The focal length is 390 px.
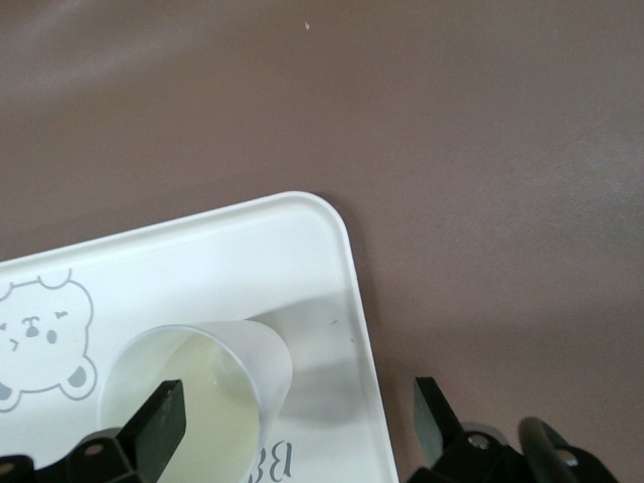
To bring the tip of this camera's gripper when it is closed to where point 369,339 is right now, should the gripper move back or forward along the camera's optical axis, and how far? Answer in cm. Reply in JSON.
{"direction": "forward", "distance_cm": 7.0}

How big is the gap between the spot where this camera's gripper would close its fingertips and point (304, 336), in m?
0.074

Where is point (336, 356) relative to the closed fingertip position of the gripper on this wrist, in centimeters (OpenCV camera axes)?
(1.8, 0.8, 7.0)

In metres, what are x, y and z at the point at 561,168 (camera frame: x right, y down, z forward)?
(0.134, -0.042, 0.218)

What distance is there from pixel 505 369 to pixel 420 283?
0.221 ft

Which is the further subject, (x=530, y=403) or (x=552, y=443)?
(x=530, y=403)

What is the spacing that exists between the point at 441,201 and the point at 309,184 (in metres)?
0.081

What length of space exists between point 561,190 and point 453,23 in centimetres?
11.8

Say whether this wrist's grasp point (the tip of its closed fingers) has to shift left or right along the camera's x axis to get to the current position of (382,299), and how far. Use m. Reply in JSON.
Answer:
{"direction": "right", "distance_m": 0.046}

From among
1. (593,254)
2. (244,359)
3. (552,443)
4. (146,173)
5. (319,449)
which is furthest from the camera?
(146,173)

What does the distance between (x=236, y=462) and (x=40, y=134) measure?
270mm

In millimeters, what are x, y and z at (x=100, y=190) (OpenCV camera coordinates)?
(-158, -37, 273)

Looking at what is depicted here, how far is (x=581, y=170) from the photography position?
0.707 ft

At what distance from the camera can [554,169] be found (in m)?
0.218

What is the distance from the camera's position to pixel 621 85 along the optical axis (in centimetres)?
21.4

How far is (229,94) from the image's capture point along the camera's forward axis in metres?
0.257

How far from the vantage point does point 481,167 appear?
0.226 meters

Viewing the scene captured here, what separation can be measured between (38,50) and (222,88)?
6.03 inches

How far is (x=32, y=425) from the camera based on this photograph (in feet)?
0.899

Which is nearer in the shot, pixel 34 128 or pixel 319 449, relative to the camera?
pixel 319 449

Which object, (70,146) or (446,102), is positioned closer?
(446,102)

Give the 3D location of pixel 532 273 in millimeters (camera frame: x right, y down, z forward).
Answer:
(117, 17, 218)

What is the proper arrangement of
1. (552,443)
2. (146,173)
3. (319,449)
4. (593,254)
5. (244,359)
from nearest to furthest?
(552,443) → (244,359) → (593,254) → (319,449) → (146,173)

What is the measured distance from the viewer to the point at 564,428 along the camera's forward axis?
8.33 inches

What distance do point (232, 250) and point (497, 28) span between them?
0.208m

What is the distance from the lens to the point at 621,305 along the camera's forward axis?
20.9cm

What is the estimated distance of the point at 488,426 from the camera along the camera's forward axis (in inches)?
8.61
